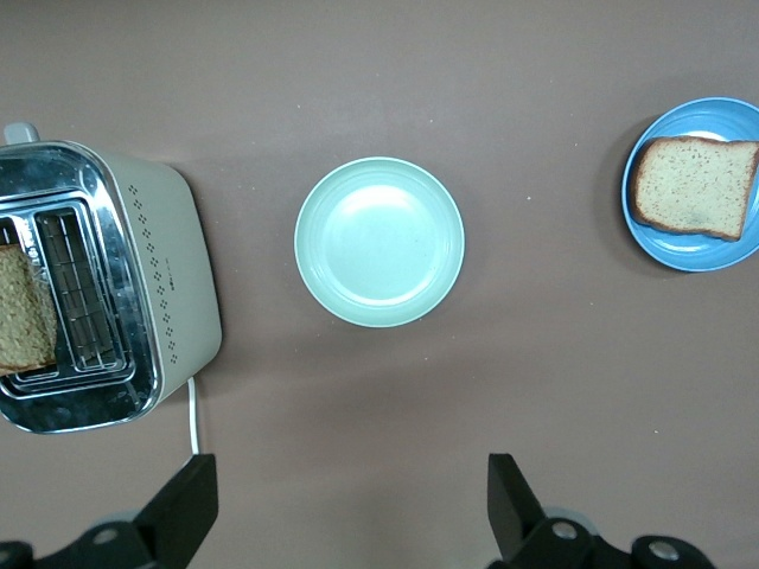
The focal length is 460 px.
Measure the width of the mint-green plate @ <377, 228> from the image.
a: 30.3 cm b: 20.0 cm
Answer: b
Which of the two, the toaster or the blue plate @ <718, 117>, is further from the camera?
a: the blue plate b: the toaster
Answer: a
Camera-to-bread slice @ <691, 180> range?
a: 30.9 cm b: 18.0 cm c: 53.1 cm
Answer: c
